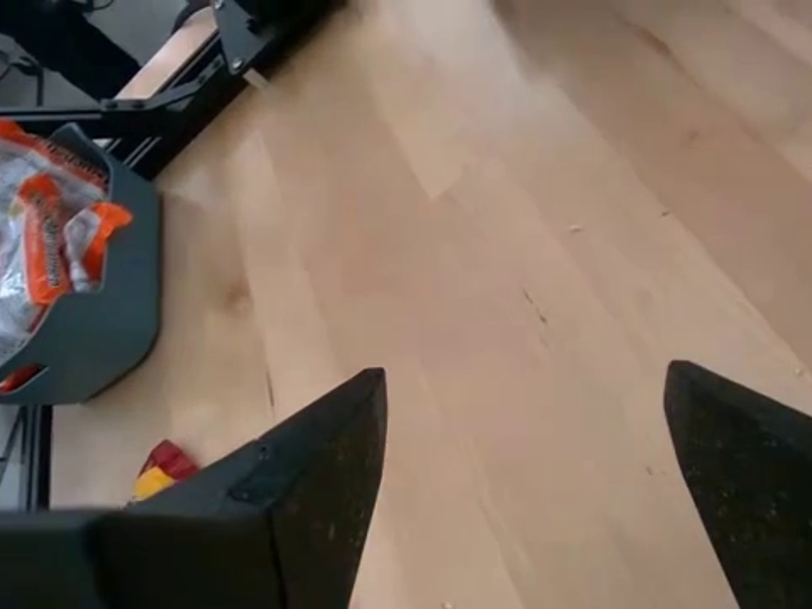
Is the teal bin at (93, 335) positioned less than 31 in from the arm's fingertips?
Yes.
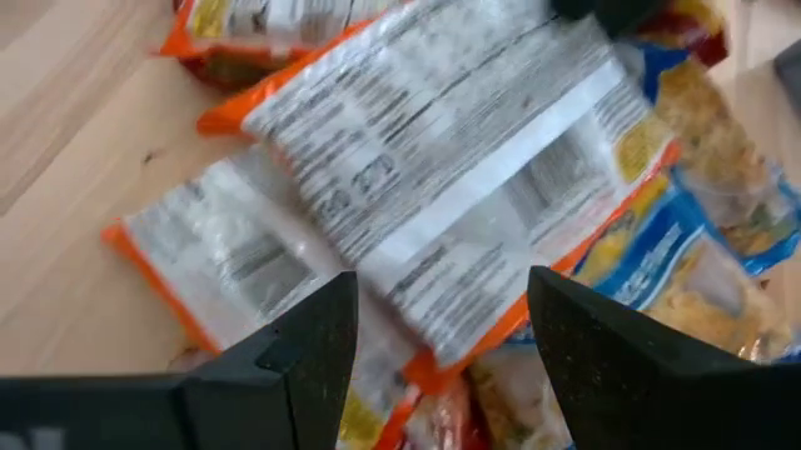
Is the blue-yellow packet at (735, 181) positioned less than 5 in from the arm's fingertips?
No.
